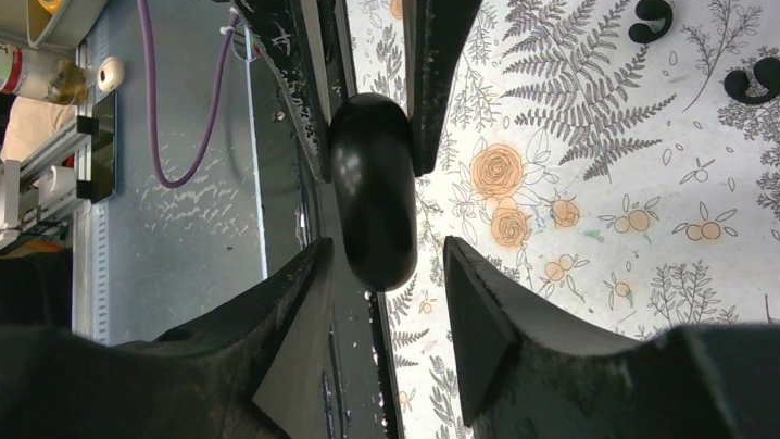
- right shift needed to reach the black earbud @ column 653, row 10? Return JSON.
- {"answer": true}
- How far ahead along the tool axis is the black earbud @ column 653, row 10 from the TCP (cm)? Return JSON.
- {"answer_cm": 18.2}
